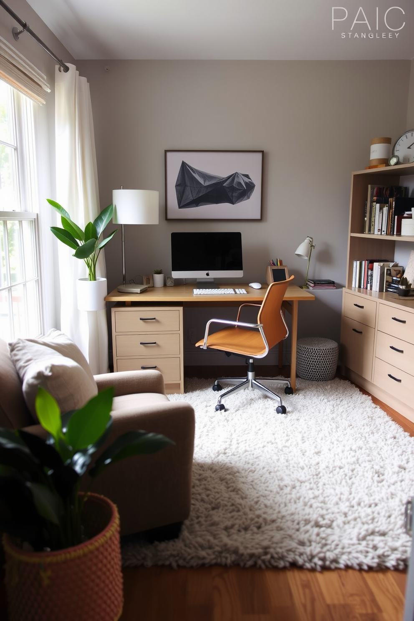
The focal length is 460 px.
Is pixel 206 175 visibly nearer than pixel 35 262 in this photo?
No

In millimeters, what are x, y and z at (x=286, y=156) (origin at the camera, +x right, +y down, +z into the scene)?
(656, -1280, 3785)

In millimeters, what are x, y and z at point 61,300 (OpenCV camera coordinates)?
(-1031, -70, 3242)

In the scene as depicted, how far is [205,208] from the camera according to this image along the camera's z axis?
3801 millimetres

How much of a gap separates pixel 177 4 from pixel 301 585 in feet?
9.98

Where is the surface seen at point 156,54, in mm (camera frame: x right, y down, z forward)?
(-389, -1983, 3525)

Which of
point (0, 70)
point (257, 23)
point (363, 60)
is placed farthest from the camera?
point (363, 60)

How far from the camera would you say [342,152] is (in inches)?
150

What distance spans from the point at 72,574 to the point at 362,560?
107 centimetres

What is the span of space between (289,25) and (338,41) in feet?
1.59

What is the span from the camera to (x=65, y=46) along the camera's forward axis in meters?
3.36

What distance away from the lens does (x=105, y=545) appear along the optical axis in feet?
4.12

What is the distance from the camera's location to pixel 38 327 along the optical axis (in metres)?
3.08

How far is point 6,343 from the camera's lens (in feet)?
6.30

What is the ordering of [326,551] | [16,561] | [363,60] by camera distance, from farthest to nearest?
1. [363,60]
2. [326,551]
3. [16,561]

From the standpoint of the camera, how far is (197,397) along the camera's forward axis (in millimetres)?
3252

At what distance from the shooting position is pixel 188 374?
3.79 meters

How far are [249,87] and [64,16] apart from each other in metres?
1.48

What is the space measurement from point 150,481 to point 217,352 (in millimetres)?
2400

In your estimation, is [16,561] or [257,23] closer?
[16,561]

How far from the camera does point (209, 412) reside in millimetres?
3000

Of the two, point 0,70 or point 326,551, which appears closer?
point 326,551

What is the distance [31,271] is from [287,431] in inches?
75.3
